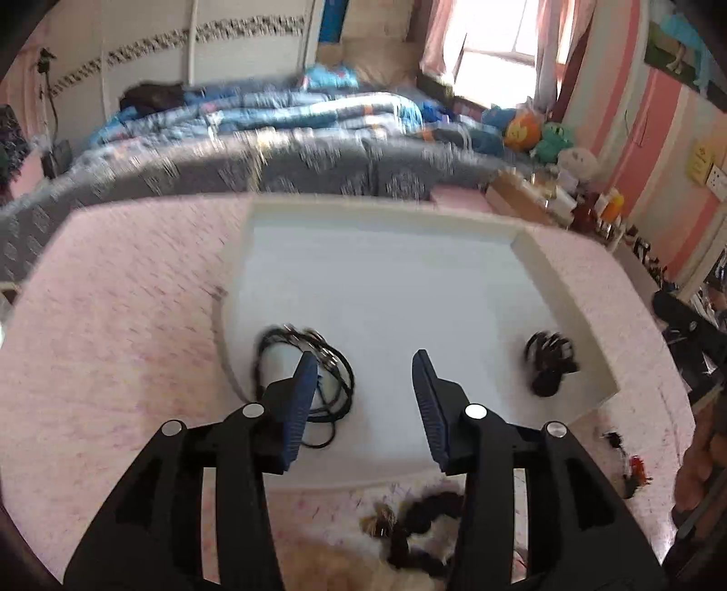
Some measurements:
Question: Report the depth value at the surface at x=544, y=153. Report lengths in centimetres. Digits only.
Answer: 88.4

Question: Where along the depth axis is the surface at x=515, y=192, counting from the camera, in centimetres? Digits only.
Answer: 54.9

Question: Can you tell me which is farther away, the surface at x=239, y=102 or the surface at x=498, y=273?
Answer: surface at x=239, y=102

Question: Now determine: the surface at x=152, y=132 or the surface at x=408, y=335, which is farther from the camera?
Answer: surface at x=152, y=132

